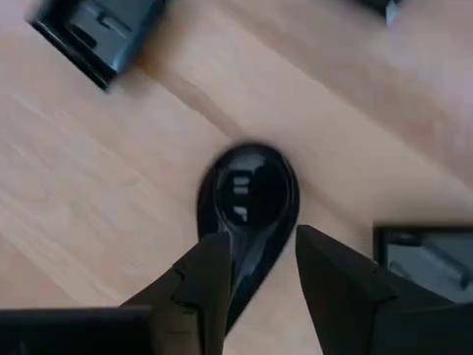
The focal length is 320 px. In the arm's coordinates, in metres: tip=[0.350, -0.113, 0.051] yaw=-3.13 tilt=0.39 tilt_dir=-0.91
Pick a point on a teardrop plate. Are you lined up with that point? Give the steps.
Teardrop plate: pixel (247, 198)
Going straight down, the gripper lands at: (275, 216)
Offset right in the image ~ -0.014 m
Offset up in the image ~ 0.008 m
Image right, in the arm's axes = (cos(yaw), sin(yaw)) = (cos(-3.13), sin(-3.13)) = (-1.000, -0.012)
Image up, in the arm's axes = (-sin(yaw), cos(yaw)) = (0.012, -1.000)
Move = offset right * image right + offset up * image up = -0.014 * (-1.000, -0.012) + 0.008 * (0.012, -1.000) = (0.014, -0.008) m
Target = tip + move = (0.350, -0.113) + (0.014, -0.008) = (0.364, -0.121) m
Distance to move = sqrt(0.014**2 + (-0.008)**2) = 0.016 m
Lined up (within 0.02 m)? 0.016 < 0.02, so yes
